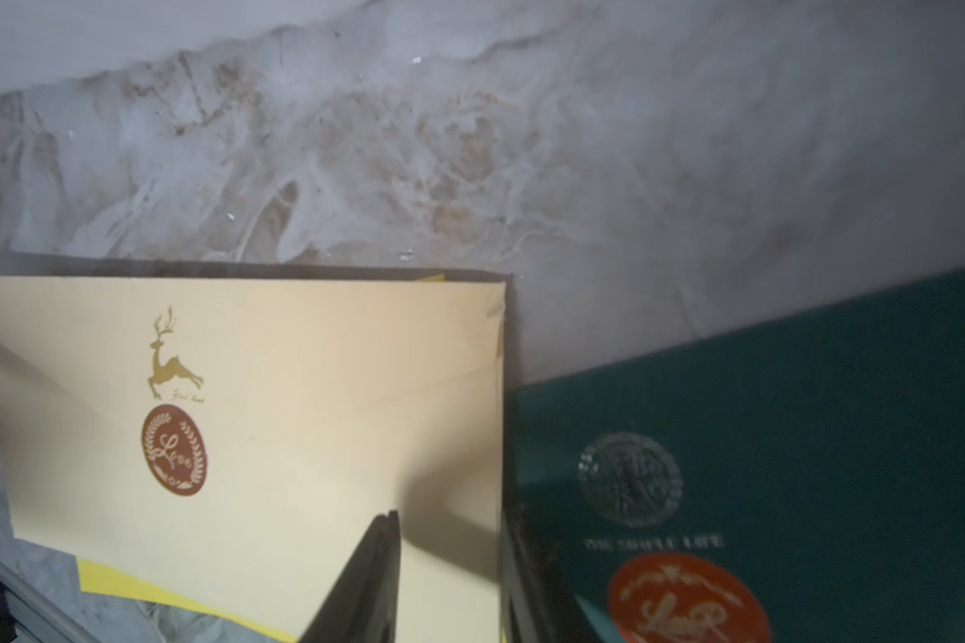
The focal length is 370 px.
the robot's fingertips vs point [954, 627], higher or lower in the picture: higher
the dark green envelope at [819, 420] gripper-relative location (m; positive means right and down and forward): 0.066, -0.042, -0.009
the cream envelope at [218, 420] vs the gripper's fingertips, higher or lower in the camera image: higher
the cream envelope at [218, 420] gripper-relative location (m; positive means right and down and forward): -0.074, -0.008, 0.030
